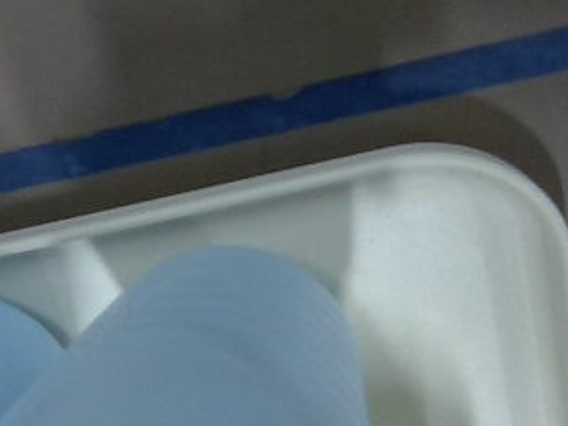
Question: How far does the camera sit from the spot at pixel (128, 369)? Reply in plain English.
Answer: It's about 13.8 cm away.

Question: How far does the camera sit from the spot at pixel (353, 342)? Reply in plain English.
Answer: It's about 20.2 cm away.

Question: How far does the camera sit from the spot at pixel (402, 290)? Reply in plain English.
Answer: It's about 21.0 cm away.

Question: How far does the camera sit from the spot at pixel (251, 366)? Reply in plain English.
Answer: It's about 14.4 cm away.

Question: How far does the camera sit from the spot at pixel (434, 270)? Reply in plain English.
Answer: It's about 20.6 cm away.

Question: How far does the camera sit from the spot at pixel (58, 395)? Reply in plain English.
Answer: It's about 13.6 cm away.

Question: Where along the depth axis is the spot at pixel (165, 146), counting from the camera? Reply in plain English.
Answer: Maybe 19.6 cm.

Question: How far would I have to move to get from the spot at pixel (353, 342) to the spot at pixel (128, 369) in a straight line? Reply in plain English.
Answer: It comes to 7.7 cm.

